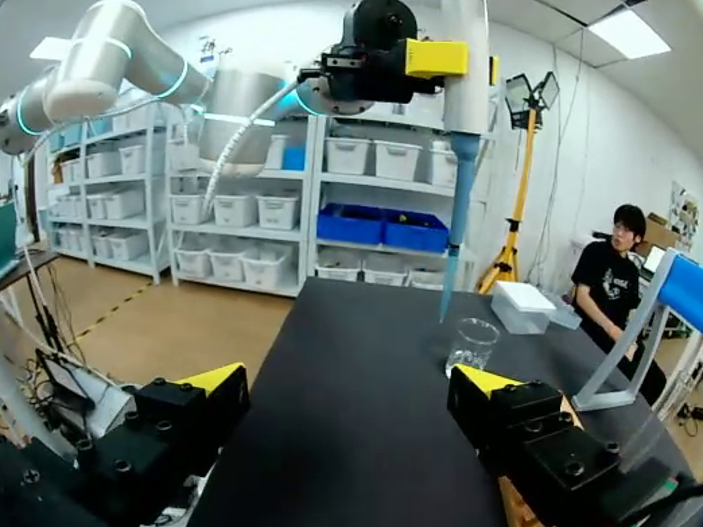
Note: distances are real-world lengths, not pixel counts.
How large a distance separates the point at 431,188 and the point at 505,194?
35.91 inches

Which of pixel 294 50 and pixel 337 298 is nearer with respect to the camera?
pixel 337 298

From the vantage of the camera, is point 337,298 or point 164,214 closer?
point 337,298

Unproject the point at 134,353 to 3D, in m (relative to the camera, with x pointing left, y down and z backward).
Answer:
(1.281, 0.526, -1.249)

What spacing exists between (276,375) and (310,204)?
5.046 feet

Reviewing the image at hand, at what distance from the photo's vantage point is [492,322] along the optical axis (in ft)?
1.781

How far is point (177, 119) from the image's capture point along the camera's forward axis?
166.5cm

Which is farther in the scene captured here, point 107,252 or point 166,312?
point 107,252

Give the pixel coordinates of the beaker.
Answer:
[469, 344]

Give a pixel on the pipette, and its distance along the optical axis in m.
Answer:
(466,104), 0.144 m

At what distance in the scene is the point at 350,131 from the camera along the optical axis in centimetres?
199.0

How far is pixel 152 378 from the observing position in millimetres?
1135

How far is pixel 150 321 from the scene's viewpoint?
5.164 ft

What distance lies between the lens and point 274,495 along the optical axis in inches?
7.63

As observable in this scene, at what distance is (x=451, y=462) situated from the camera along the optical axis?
0.241 meters

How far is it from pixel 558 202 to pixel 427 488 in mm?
2675

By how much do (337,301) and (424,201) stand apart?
1876 mm

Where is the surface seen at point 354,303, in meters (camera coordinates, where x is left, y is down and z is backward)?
(-0.007, 0.084, -0.587)

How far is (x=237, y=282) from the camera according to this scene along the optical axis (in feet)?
6.559
